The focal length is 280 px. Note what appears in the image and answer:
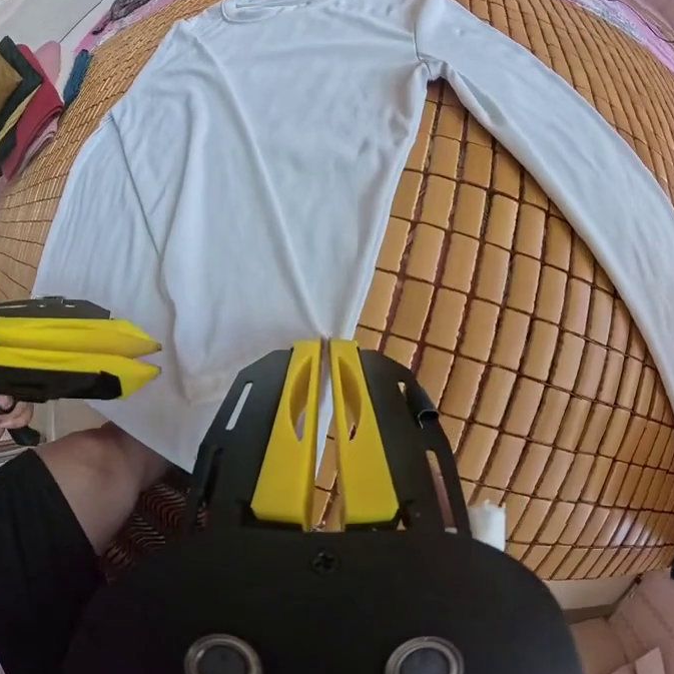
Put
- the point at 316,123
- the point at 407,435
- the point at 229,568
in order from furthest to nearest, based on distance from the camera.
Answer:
the point at 316,123 > the point at 407,435 > the point at 229,568

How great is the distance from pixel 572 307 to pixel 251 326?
8.75 inches

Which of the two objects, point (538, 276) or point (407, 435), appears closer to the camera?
point (407, 435)

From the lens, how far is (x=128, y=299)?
21.9cm

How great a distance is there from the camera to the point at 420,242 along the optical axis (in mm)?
171

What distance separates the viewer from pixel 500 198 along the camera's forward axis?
0.16 metres

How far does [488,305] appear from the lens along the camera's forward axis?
162 millimetres

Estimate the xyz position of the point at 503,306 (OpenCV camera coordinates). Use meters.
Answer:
(0.106, -0.019, 0.162)

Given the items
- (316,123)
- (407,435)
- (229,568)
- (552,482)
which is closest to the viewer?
(229,568)

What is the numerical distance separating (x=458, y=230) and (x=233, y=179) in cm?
17.6

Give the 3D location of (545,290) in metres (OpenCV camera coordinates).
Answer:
(0.137, -0.031, 0.155)

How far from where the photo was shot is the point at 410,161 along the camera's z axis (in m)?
0.17

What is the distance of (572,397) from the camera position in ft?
0.49

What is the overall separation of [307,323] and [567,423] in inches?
7.53

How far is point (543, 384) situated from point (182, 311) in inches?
10.53

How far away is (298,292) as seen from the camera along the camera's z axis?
184 millimetres

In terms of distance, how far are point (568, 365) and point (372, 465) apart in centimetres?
16.8

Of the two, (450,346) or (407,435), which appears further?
(450,346)

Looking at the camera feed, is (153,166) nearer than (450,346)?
No

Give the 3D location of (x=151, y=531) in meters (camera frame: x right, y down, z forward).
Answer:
(-0.287, 0.302, 0.317)

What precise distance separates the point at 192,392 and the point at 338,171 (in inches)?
7.79

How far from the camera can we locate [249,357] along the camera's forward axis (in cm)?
19.0

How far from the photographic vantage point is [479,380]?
162 millimetres
